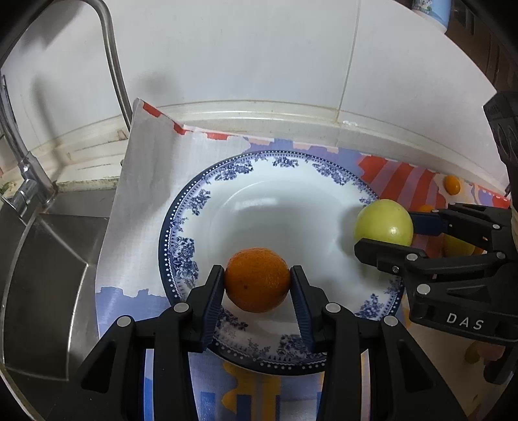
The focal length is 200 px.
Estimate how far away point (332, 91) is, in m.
0.193
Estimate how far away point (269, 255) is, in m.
0.114
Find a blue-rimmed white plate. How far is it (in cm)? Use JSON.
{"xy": [295, 205], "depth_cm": 18.8}
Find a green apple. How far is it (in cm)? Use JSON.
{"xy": [385, 221], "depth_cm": 11.5}
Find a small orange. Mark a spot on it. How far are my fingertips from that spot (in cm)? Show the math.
Where the fingertips would meet: at (256, 272), depth ≈ 13.1 cm
Small orange: at (258, 281), depth ≈ 10.4 cm
Forward = object depth - fingertip depth = 10.4 - 13.1 = -2.7 cm
Right of the fingertips ≈ 0.1 cm
Down from the fingertips ≈ -0.2 cm
Total distance = sqrt(forward^2 + right^2 + down^2) = sqrt((-2.7)^2 + 0.1^2 + (-0.2)^2) = 2.7 cm
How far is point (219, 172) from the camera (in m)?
0.201
